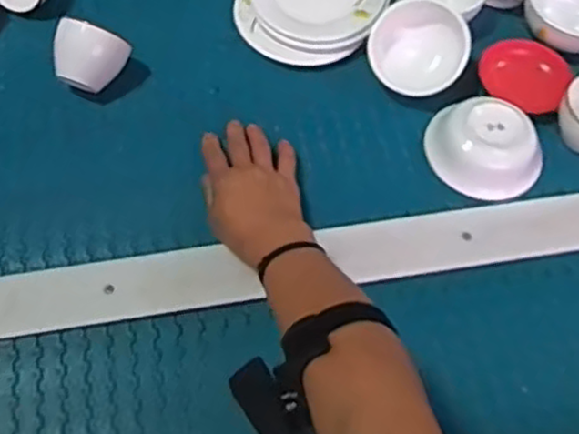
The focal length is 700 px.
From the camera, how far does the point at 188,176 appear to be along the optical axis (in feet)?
2.341

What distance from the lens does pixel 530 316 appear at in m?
0.630

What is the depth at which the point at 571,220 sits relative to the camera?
67.8 cm

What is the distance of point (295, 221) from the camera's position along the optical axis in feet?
1.882

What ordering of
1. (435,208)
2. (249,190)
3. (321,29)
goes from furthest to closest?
(321,29) > (435,208) > (249,190)

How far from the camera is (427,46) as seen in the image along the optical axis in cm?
71.7

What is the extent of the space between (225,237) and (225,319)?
73mm

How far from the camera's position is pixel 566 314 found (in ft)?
2.082

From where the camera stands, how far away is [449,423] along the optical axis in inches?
23.40

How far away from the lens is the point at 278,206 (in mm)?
580

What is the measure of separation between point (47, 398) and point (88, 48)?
0.326 m

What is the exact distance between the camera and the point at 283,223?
0.566 meters

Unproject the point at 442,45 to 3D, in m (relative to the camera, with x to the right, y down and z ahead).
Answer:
(0.155, -0.175, 0.710)

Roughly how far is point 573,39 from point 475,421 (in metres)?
0.413

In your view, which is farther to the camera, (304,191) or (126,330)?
(304,191)

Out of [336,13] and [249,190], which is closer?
[249,190]

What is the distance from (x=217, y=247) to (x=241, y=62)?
0.220 metres

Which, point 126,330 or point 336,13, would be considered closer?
point 126,330

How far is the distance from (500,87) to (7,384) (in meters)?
0.539

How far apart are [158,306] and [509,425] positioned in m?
0.305

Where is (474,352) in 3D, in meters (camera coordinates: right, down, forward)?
(0.157, 0.114, 0.616)

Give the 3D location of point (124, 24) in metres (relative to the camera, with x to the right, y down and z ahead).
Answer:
(-0.180, -0.211, 0.743)

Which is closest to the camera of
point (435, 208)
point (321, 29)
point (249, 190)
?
point (249, 190)
